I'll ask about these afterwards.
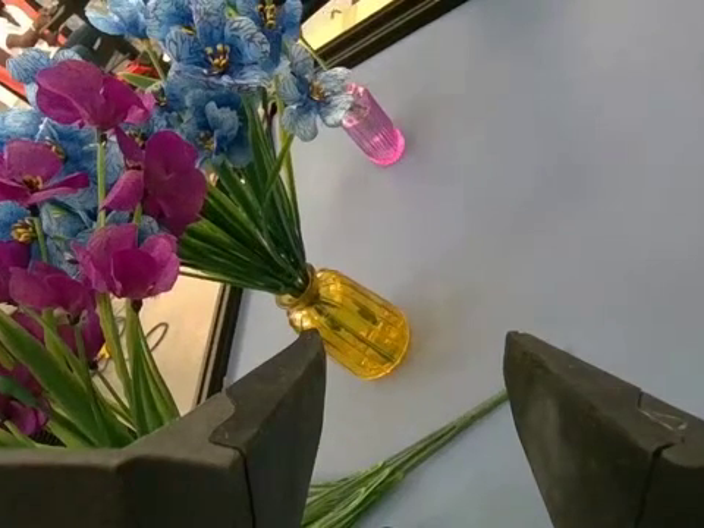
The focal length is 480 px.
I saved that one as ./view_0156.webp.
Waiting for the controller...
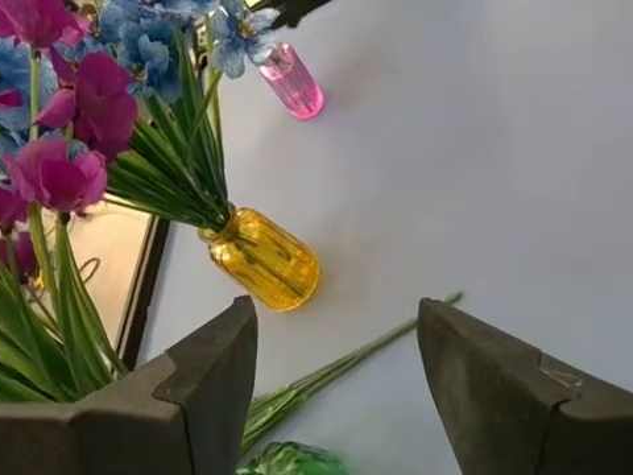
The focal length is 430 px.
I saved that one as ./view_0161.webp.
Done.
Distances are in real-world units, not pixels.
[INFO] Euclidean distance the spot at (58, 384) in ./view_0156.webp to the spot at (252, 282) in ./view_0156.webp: 5.2 inches
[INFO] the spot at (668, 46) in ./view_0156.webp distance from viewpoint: 14.6 inches
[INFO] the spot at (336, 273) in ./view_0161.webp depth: 14.8 inches
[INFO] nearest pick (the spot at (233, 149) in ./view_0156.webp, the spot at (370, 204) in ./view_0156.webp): The spot at (233, 149) in ./view_0156.webp
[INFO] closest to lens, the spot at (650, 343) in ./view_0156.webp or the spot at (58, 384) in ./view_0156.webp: The spot at (58, 384) in ./view_0156.webp
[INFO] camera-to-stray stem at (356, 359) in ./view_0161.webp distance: 12.8 inches
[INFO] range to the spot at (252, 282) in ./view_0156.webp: 11.1 inches
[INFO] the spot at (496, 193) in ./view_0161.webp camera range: 13.3 inches
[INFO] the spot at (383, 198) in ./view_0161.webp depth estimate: 15.4 inches
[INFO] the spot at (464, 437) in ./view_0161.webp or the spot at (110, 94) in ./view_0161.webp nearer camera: The spot at (464, 437) in ./view_0161.webp
